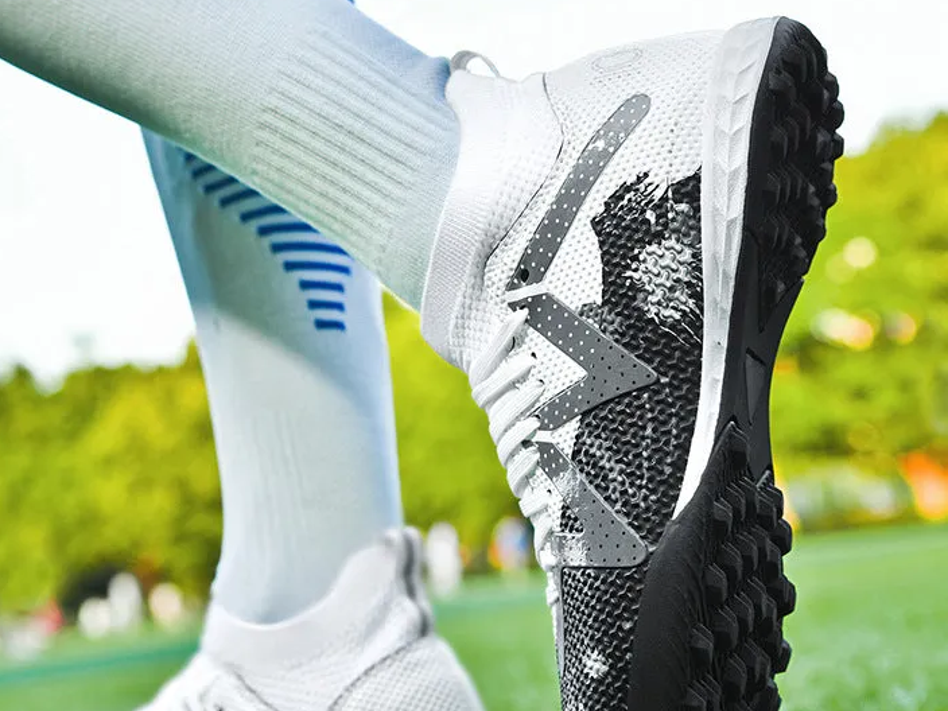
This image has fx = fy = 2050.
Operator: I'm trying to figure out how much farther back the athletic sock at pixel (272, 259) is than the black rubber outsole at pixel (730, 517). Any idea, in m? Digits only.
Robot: 0.175
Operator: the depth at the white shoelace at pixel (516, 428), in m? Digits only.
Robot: 0.648
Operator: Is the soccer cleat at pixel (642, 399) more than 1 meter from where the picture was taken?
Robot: No
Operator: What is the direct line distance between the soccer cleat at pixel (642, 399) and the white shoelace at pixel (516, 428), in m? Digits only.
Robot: 0.044
